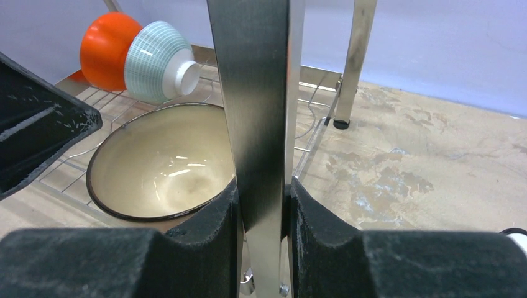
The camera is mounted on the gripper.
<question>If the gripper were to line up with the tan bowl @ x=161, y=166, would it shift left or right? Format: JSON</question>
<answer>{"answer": "left"}</answer>
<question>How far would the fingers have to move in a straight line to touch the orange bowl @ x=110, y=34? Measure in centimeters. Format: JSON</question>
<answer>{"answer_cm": 31.9}</answer>
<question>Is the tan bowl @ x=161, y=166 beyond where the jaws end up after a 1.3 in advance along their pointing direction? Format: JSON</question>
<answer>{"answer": true}</answer>
